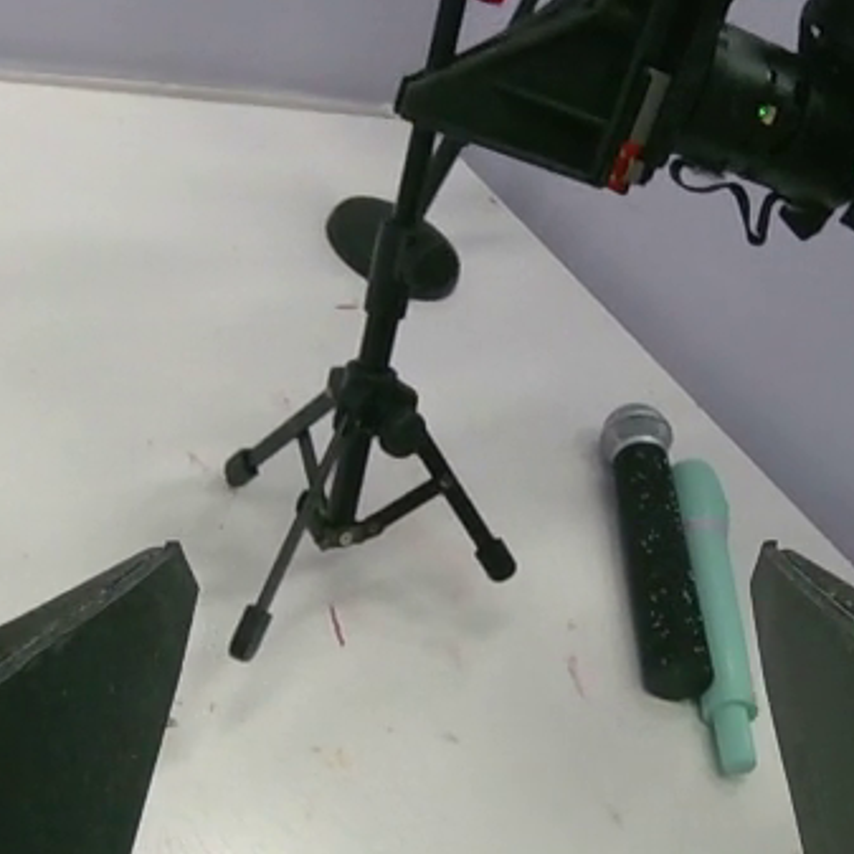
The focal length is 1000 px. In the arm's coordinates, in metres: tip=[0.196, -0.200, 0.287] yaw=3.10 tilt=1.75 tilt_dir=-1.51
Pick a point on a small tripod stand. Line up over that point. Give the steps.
Small tripod stand: pixel (368, 401)
Where the gripper would land: below the image
Gap right in the image ≈ 0.018 m
Gap up in the image ≈ 0.240 m
Image right, in the arm's axes = (cos(yaw), sin(yaw)) = (cos(3.10), sin(3.10)) = (-0.999, 0.042)
Image up, in the arm's axes = (-sin(yaw), cos(yaw)) = (-0.042, -0.999)
Move = gap right × image right + gap up × image up = 0.018 × (-0.999, 0.042) + 0.240 × (-0.042, -0.999) = (-0.028, -0.239) m
Target = tip + move = (0.196, -0.200) + (-0.028, -0.239) = (0.168, -0.439) m
Distance to move = √((-0.028)² + (-0.239)²) = 0.241 m
Lined up before moving (within 0.02 m)? 0.241 ≥ 0.02, so no
